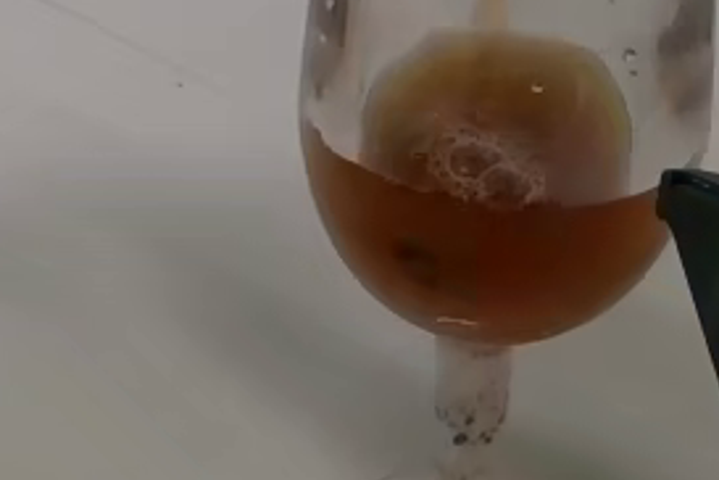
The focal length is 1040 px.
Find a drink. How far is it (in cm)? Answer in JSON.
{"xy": [483, 214], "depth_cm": 16.1}
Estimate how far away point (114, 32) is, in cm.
51.4
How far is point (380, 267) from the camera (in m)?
0.178
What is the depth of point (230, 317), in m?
0.312
